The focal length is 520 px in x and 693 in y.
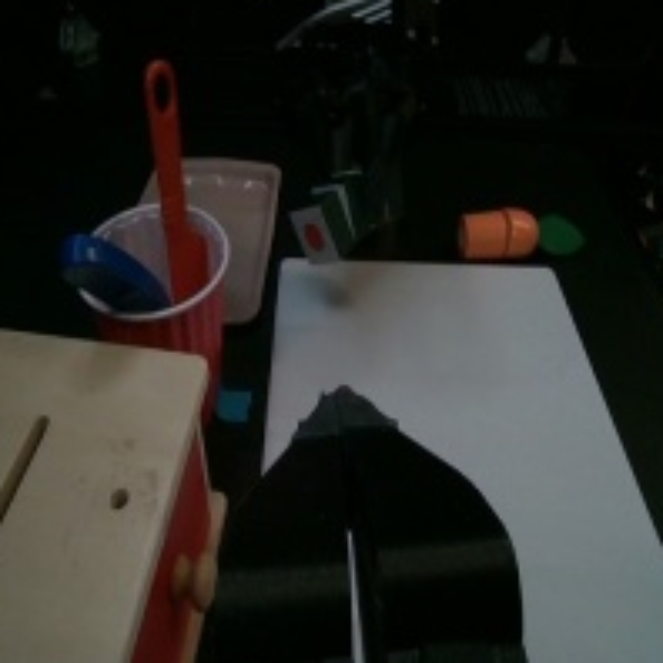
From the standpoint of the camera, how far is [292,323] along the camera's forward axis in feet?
1.603

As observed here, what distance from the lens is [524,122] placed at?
2.429 ft

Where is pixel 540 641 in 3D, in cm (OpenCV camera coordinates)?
(13.1, 14.5, 32.1)

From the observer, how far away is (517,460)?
15.84 inches

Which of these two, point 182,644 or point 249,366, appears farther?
point 249,366

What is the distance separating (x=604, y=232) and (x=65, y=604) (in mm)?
602

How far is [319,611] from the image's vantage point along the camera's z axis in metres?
0.078

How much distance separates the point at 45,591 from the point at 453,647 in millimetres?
191

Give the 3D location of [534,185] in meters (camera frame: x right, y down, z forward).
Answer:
(0.259, -0.140, 0.660)

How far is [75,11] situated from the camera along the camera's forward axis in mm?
807

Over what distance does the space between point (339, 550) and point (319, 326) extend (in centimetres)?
40.0

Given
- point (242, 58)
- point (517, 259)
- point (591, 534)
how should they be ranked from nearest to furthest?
1. point (591, 534)
2. point (517, 259)
3. point (242, 58)

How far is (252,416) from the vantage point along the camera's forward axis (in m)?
0.416

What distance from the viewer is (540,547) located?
0.358 meters

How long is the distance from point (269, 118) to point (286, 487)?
698 mm

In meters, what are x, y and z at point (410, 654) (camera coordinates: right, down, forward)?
(0.011, 0.034, 0.071)

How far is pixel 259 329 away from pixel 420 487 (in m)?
0.396

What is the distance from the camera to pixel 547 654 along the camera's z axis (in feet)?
1.038

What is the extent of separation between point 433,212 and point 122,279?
1.396ft

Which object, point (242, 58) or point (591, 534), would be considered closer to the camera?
point (591, 534)

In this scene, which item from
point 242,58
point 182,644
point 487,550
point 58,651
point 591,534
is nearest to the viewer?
point 487,550

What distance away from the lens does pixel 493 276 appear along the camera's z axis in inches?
21.27

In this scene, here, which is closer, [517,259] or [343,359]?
[343,359]
